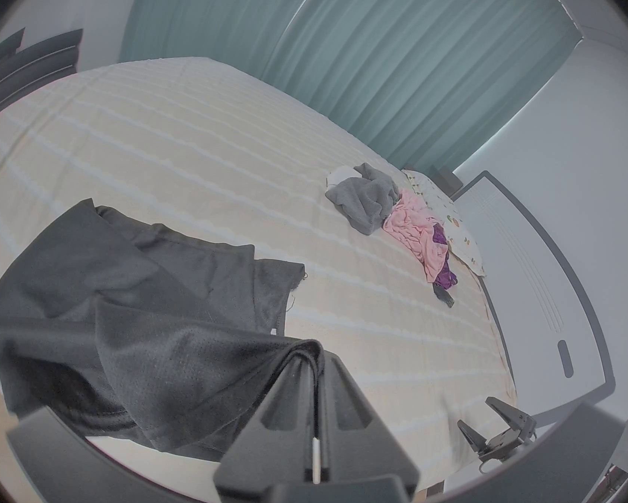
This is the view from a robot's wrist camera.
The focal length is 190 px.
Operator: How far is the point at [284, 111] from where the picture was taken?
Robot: 69.1 cm
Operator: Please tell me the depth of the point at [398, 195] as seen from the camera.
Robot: 47.4 cm
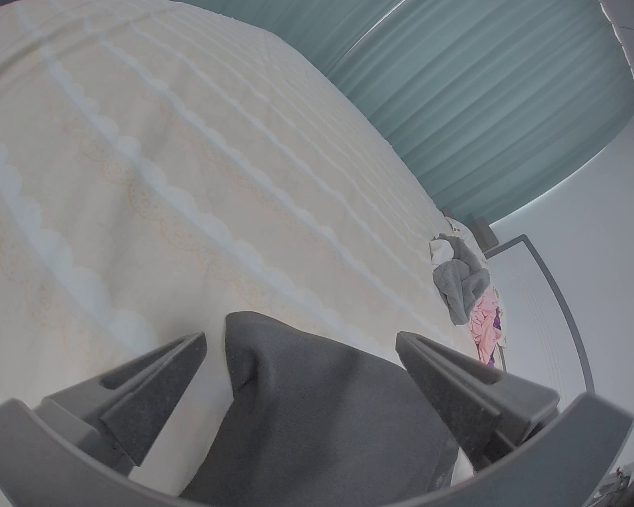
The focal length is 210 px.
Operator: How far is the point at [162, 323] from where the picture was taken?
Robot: 8.3 cm
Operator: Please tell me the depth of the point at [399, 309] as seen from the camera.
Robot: 25.0 cm
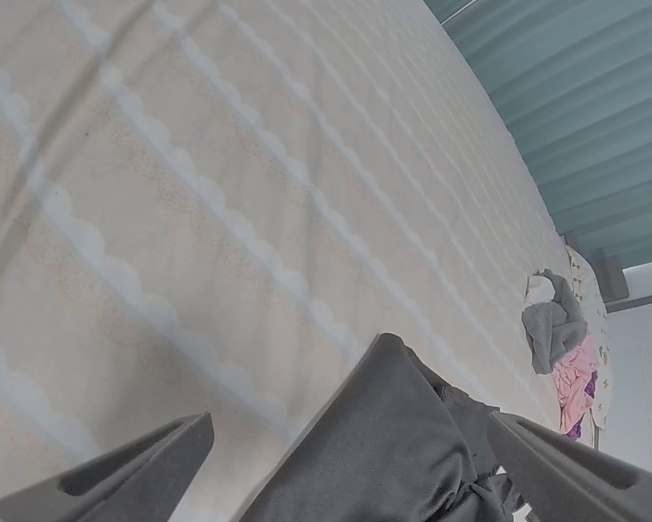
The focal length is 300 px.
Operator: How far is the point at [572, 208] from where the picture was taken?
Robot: 137.0 cm
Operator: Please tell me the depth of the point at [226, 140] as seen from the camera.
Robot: 21.1 cm
